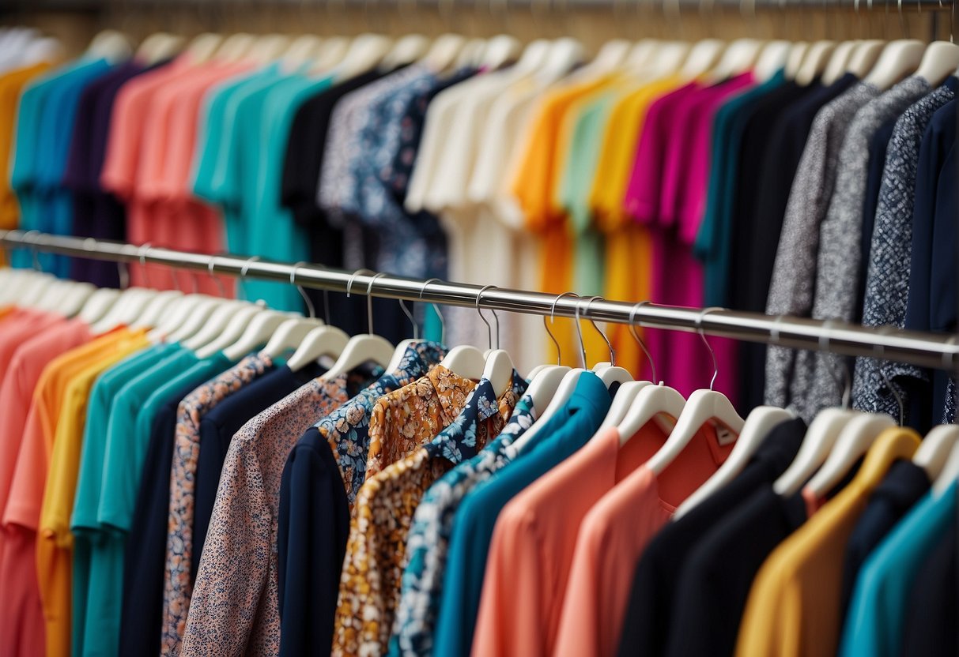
Input: Give me the depth of the gray patterned top at [845, 246]. Use a full sentence.
Output: The gray patterned top at [845, 246] appears at a camera distance of 2.87 meters.
Input: Can you tell how far the white plastic hanger at [697, 415] is from the camera? Use a full sentence.
Output: From the look of it, the white plastic hanger at [697, 415] is 2.19 meters from the camera.
Input: How far does the yellow shirt at [616, 219] lie from the point of view of this shot? Use a full sentence.
Output: The picture puts the yellow shirt at [616, 219] at a depth of 3.21 meters.
